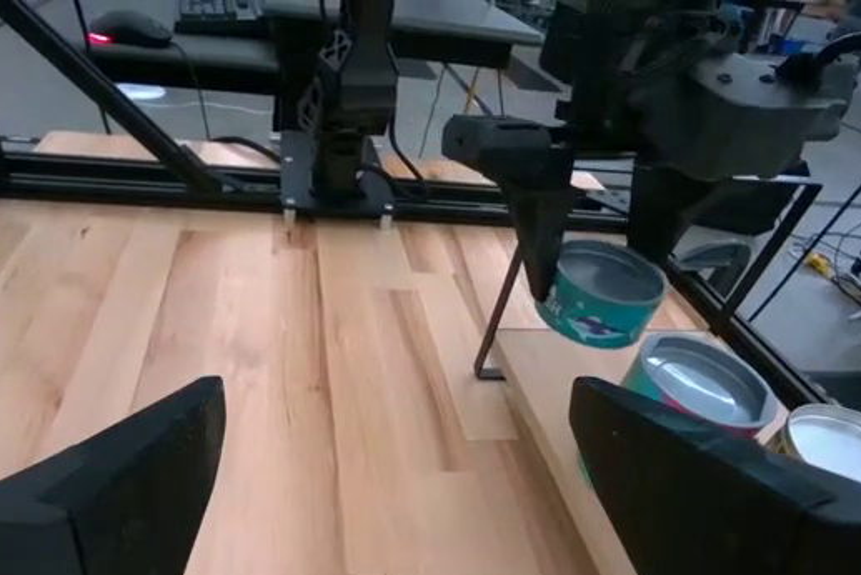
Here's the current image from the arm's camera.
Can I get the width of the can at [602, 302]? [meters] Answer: roughly 0.056 m
